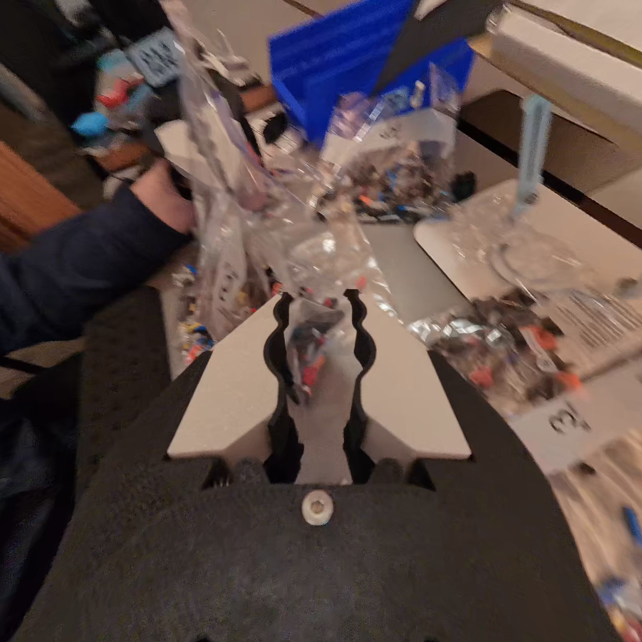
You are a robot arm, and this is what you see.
So how far away from us is the surface at (156, 66) in this picture?
=> 0.230 m.
Give the depth of the surface at (50, 285) relative to the camera.
=> 0.323 m.
does the surface at (416, 311) sit further than 0.7 m away from the lens
=> No.
